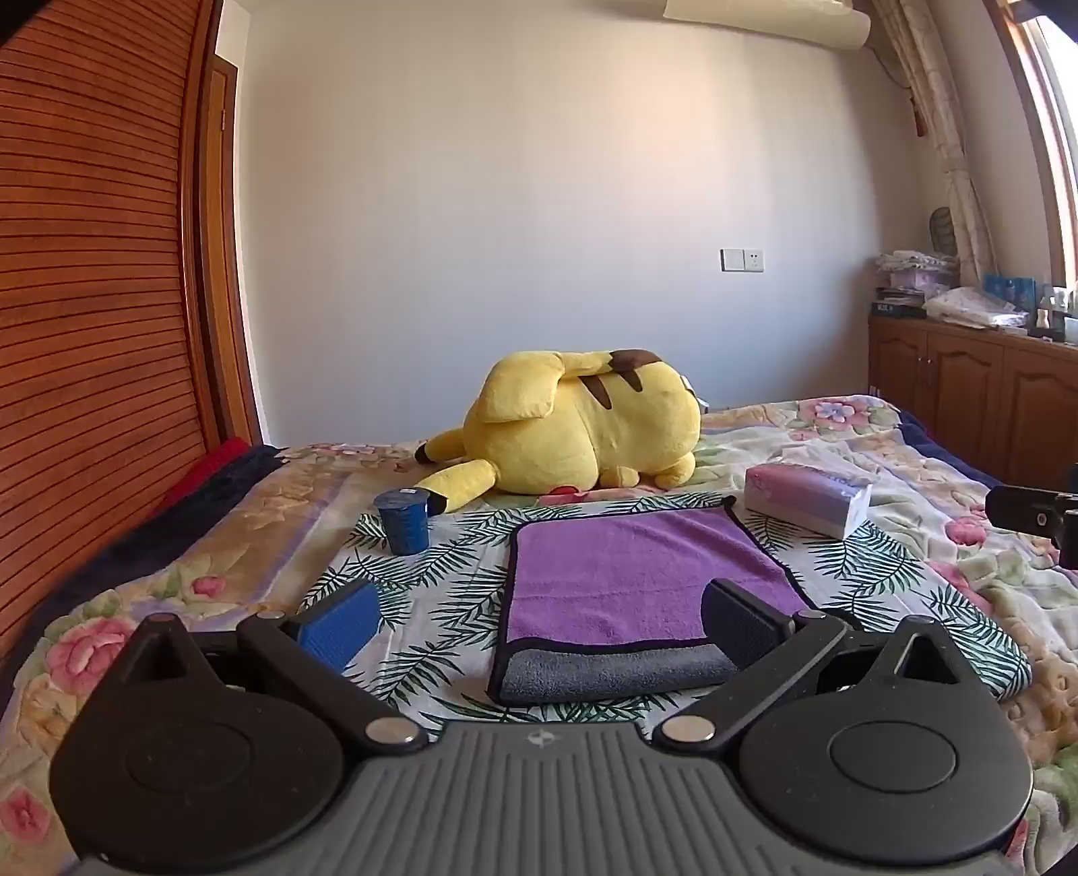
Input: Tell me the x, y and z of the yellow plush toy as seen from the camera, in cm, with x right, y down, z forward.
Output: (1.1, -6.9, 75.2)
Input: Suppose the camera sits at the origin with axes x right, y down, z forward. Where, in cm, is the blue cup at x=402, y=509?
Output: (-16.2, 4.8, 55.7)
